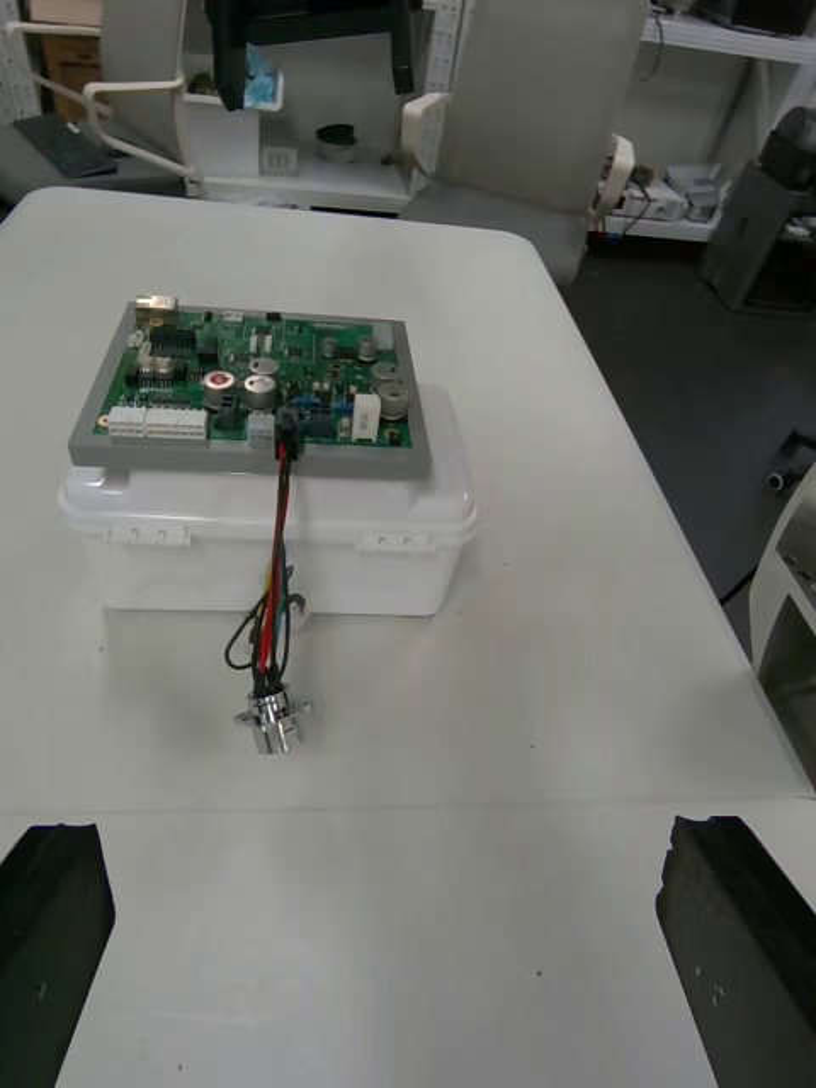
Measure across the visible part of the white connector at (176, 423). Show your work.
True size ~ 3.3 cm
Endpoints: (145, 423), (206, 423)
Size in the image = 206 - 145 = 61 px
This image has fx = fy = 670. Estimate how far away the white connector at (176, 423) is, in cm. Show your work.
Depth = focal length * true size / size in the image = 670 * 3.3 / 61 = 36.2 cm
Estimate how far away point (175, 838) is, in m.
0.36
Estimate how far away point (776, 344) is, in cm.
247.8
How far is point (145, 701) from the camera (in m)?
0.41
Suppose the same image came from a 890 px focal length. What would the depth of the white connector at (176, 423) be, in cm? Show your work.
Depth = focal length * true size / size in the image = 890 * 3.3 / 61 = 48.1 cm
